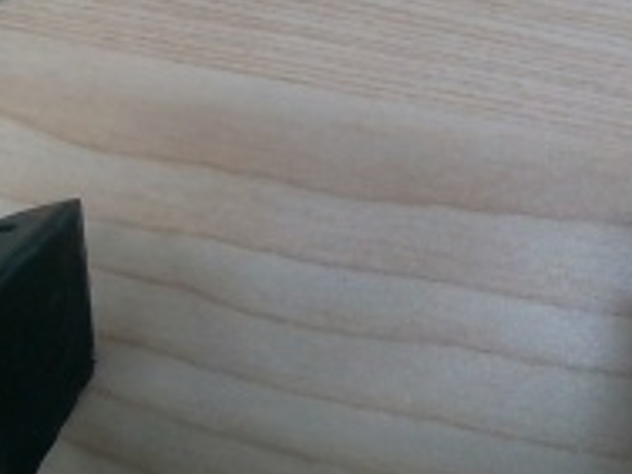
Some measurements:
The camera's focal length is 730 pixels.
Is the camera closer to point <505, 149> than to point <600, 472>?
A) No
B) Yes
A)
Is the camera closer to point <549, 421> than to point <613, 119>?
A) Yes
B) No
A)
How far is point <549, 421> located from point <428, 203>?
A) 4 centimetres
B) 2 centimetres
A)
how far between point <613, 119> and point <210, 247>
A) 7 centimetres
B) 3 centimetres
A)
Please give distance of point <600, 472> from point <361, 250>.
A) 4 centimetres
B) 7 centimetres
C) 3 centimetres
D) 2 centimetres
A)
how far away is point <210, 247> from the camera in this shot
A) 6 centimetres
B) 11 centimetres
B)
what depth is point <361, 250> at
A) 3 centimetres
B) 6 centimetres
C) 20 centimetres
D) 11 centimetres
D)
